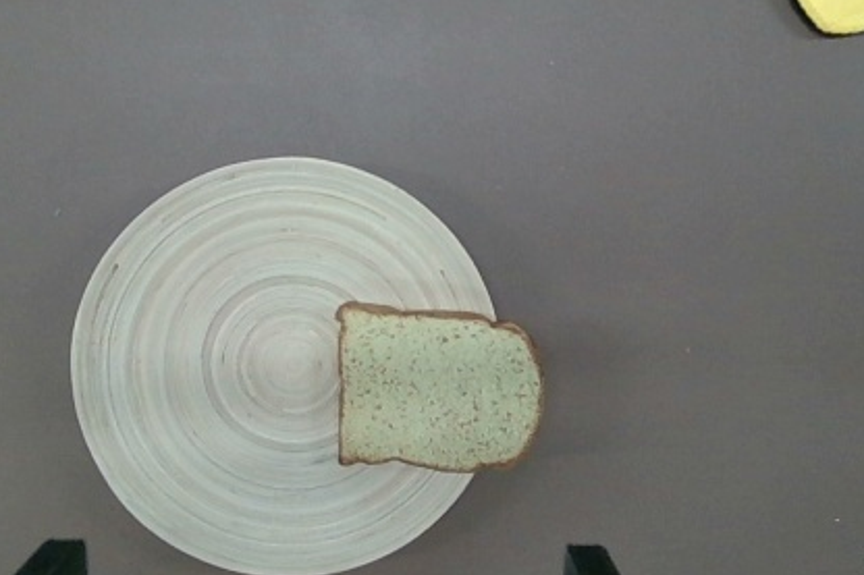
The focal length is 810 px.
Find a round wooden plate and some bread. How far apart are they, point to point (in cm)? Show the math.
Round wooden plate: pixel (219, 374), depth ~ 58.5 cm
Bread: pixel (439, 391), depth ~ 55.0 cm
Difference in the image plane ~ 15.7 cm
Depth difference = 58.5 - 55.0 = 3.5 cm
Distance = sqrt(difference in the image plane**2 + depth difference**2) = sqrt(15.7**2 + 3.5**2) = 16.1 cm
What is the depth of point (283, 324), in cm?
58.4
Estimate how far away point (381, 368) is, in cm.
56.0
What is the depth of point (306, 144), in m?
0.579
